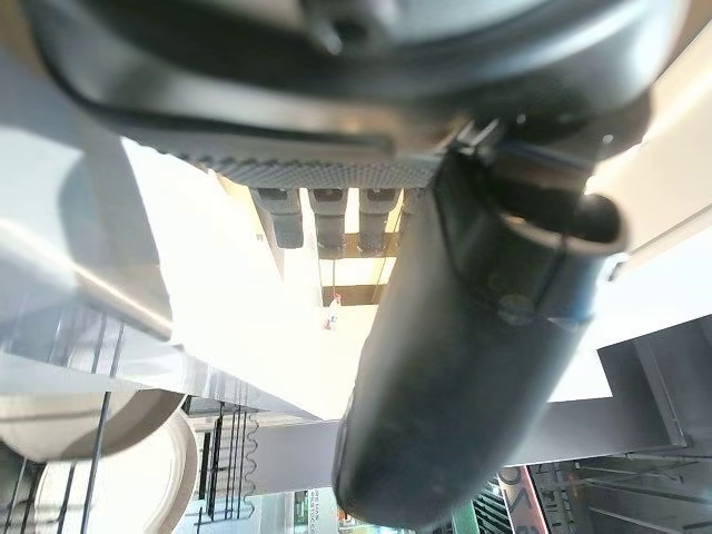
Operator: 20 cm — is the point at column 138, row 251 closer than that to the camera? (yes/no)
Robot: Yes
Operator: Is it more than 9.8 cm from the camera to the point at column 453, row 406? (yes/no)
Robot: No
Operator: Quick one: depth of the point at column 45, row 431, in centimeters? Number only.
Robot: 34
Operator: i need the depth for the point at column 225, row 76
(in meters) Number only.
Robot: 0.05
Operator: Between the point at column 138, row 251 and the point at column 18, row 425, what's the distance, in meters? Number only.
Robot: 0.39
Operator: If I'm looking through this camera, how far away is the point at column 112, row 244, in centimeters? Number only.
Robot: 8
